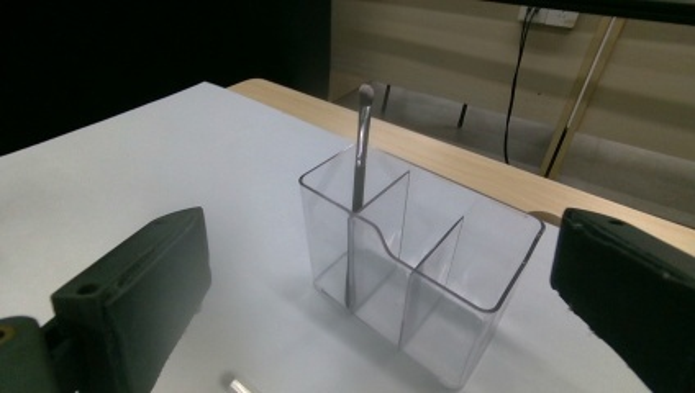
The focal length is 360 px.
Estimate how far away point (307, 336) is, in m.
0.24
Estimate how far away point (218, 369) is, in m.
0.23
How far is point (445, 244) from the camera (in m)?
0.21
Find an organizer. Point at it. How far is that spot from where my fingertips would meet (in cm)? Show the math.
Where the fingertips would meet: pixel (375, 216), depth ≈ 11.2 cm
Organizer: pixel (453, 228), depth ≈ 20.8 cm
Forward = object depth − fingertip depth = 20.8 − 11.2 = 9.6 cm
Right of the fingertips ≈ 5.3 cm
Down from the fingertips ≈ 1.3 cm
Straight-line distance = √(forward² + right² + down²) = √(9.6² + 5.3² + 1.3²) = 11.0 cm
